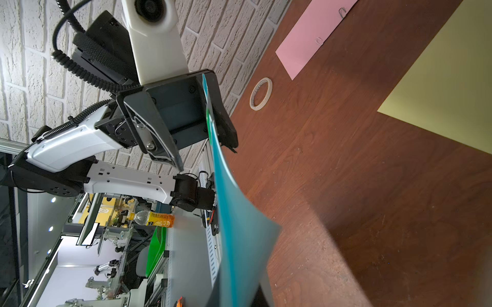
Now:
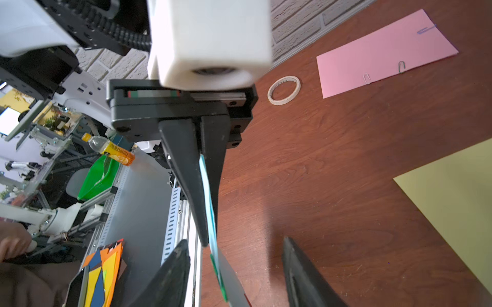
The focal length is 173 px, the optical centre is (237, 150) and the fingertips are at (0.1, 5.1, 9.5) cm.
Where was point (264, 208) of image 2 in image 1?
[279, 205]
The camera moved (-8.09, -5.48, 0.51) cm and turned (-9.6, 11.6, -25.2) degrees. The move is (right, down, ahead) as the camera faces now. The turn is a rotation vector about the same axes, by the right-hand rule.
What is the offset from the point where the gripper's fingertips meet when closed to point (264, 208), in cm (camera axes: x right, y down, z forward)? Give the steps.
Match in image 1: (279, 205)
Lens distortion: small
Without the rotation = (279, 205) rotated by (9.6, -11.6, 25.2) degrees = (224, 179)
Parallax in x = 224 - 264 = -40 px
Pixels from centre = 224 - 237 = -13 px
Depth = (focal length * move right - pixels from centre * move ahead) / parallax = (173 * (-8.09) - (-13) * 0.51) / (-40) = (-1399.57 - (-6.63)) / (-40) = -1392.94 / (-40) = 34.8 cm
Right of the camera: about 5.4 cm
Down from the camera: about 10.8 cm
From the fingertips = (right, down, depth) - fingertips = (5.4, 10.8, 34.8) - (0.1, 5.1, 9.5) = (5.3, 5.7, 25.3) cm
Is that point where the fingertips would close? no
